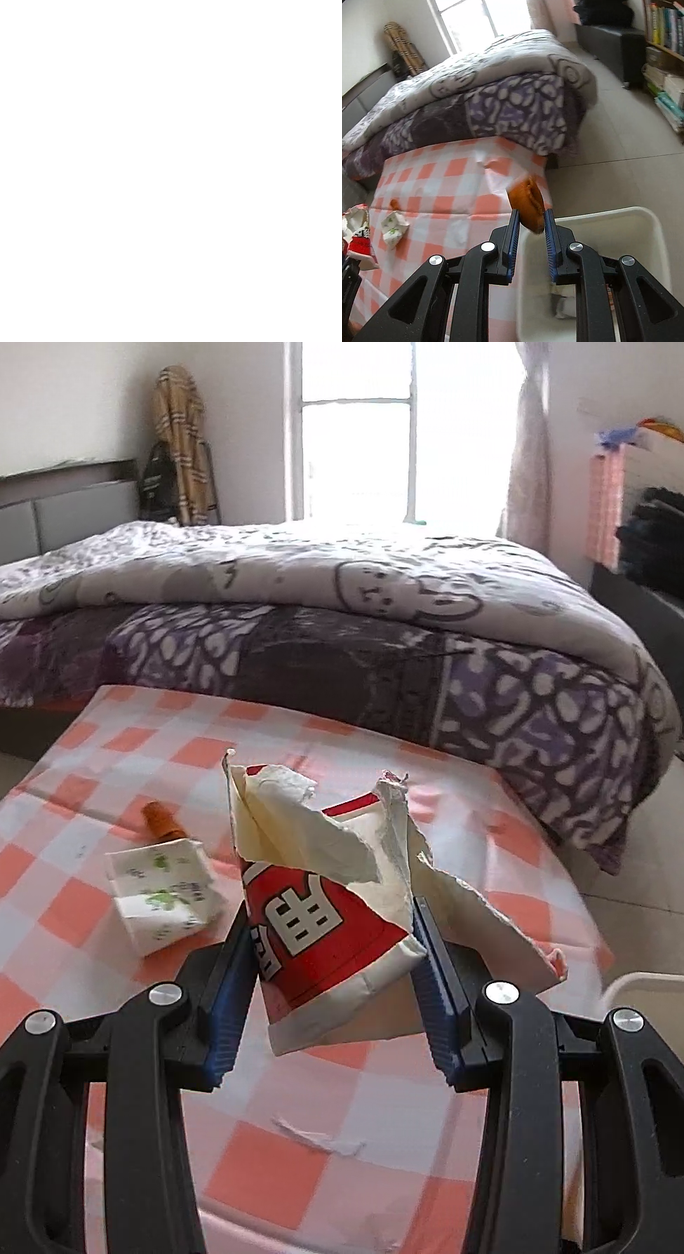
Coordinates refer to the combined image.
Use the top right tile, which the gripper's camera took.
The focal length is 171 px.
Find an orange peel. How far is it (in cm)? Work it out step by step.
Position in the image: (528, 205)
Edge pixels: (519, 181), (538, 234)
Span in pixels = sqrt((538 - 519)^2 + (234 - 181)^2) = 56 px
True span ≈ 4.0 cm
Depth = focal length * true span / span in pixels = 171 * 4.0 / 56 = 12.2 cm
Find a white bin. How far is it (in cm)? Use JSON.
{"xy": [652, 230], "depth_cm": 21.3}
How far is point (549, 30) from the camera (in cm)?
159.2
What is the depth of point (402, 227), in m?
0.296
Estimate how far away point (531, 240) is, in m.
0.257
